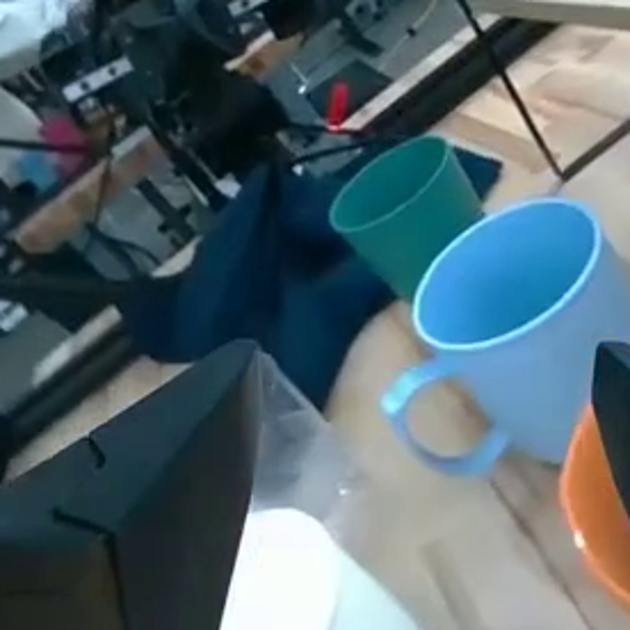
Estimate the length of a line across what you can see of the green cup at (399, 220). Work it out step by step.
Physical span ≈ 7.0 cm
Edges: (363, 256), (459, 164)
Span in pixels = √((459 - 363)² + (256 - 164)²) = 133 px
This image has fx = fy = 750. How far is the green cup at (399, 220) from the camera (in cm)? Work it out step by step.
Depth = focal length × physical span / span in pixels = 750 × 7.0 / 133 = 39.5 cm
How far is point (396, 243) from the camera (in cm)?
39.0
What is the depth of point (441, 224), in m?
0.388
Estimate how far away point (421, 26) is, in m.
4.014
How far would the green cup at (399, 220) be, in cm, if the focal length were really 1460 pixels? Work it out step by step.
Depth = focal length × physical span / span in pixels = 1460 × 7.0 / 133 = 76.8 cm
